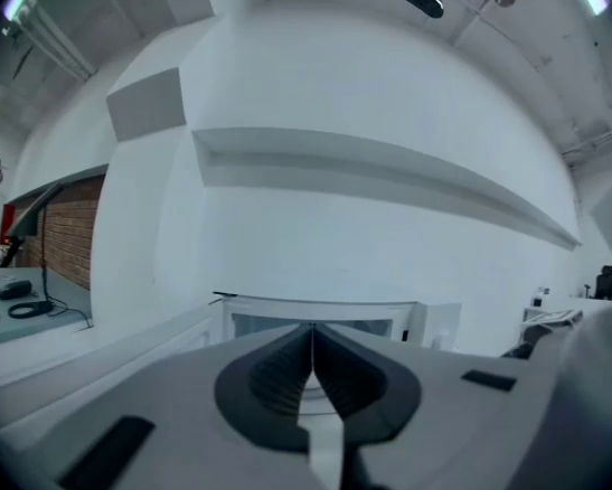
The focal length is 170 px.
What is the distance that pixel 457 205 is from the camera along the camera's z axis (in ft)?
2.215

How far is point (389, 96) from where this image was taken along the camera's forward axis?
51.2 cm

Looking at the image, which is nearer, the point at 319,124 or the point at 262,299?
the point at 262,299

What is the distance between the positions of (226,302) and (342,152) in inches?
24.80

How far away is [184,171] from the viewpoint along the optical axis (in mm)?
475

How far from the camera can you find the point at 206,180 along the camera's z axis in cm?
60.9

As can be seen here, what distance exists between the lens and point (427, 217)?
2.153 feet

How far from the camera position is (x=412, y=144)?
50.2cm

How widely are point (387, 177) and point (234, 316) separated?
749 mm

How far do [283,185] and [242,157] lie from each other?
0.727 ft

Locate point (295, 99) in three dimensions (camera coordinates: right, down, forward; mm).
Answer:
(-42, -525, 493)

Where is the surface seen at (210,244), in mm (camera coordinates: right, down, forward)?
(-361, -1, 598)

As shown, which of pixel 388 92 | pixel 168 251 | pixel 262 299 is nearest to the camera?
pixel 262 299

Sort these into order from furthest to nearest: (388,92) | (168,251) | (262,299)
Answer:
(388,92) > (168,251) > (262,299)

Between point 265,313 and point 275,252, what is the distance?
0.368 m

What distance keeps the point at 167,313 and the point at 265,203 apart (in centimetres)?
50.6

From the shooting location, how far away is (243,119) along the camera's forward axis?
479 mm

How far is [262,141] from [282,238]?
374 millimetres

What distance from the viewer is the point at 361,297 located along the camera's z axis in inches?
23.97

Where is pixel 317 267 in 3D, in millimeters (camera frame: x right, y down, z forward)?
(41, 84, 612)

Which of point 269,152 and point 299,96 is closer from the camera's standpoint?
point 299,96

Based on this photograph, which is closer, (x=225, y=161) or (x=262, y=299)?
(x=262, y=299)

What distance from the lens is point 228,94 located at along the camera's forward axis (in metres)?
0.484
